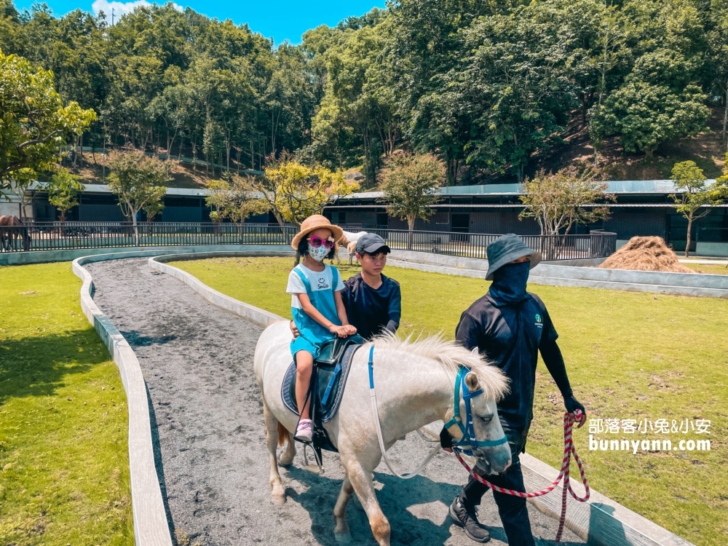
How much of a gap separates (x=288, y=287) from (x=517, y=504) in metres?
2.22

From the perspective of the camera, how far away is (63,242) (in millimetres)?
21797

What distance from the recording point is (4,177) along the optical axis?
7625mm

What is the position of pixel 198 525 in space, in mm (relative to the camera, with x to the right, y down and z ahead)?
(-1336, 2035, 3645)

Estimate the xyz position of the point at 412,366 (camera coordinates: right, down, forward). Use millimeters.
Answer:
(318, 614, 2963)

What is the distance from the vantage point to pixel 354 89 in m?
50.1

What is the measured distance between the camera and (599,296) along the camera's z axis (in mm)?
13719

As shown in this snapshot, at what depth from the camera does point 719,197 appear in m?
22.5

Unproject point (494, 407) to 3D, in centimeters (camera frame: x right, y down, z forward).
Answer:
(77, 79, 266)

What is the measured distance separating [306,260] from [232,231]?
25129 mm

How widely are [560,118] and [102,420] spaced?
42.3 meters

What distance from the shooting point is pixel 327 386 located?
3277 millimetres

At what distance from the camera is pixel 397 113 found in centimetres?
4294

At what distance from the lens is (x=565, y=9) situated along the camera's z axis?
117ft

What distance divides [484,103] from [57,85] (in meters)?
44.5

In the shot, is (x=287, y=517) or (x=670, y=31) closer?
(x=287, y=517)

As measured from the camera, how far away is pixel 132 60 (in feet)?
200

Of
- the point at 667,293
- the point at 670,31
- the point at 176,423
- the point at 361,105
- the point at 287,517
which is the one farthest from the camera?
the point at 361,105

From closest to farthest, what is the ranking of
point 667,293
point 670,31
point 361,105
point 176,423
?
1. point 176,423
2. point 667,293
3. point 670,31
4. point 361,105

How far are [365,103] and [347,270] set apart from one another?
109 ft

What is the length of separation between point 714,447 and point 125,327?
10189mm

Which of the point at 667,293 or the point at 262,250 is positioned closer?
the point at 667,293

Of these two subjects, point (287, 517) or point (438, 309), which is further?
point (438, 309)
